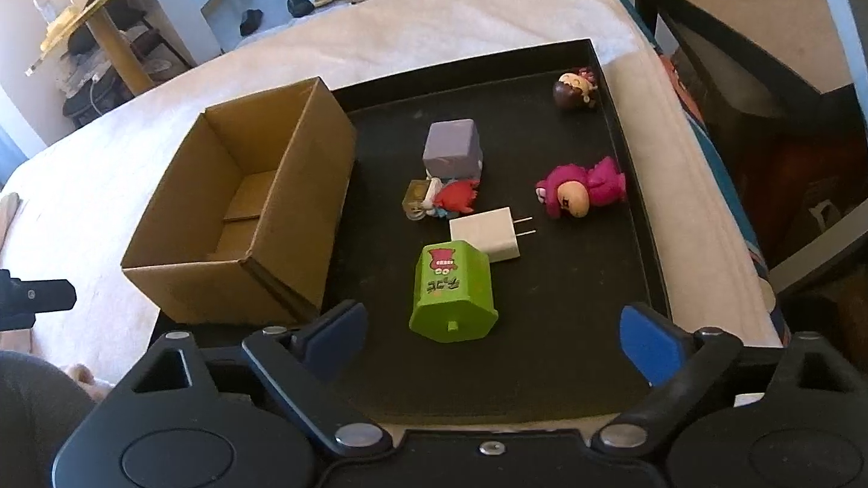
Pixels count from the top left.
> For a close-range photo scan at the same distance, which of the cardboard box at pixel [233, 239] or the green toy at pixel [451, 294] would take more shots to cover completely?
the cardboard box
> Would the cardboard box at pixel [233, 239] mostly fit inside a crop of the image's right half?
no
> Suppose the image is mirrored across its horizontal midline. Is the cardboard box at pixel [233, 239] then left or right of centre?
left
